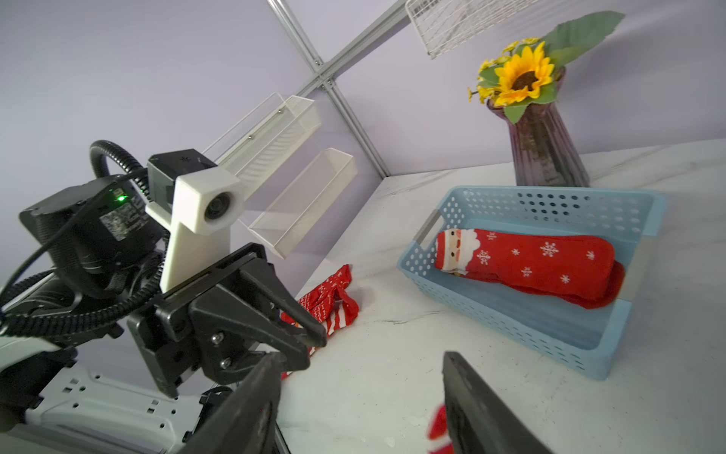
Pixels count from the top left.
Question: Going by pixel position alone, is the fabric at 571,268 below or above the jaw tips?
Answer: above

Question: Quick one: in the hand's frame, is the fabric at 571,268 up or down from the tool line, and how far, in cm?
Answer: 12.2 cm down

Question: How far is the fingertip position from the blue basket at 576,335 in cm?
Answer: 36.0 cm

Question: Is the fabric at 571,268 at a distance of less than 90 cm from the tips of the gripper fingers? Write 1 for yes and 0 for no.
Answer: 1

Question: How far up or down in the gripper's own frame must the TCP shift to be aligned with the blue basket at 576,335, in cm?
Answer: 17.2 cm down

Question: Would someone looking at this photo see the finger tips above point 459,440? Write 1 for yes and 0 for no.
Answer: 1

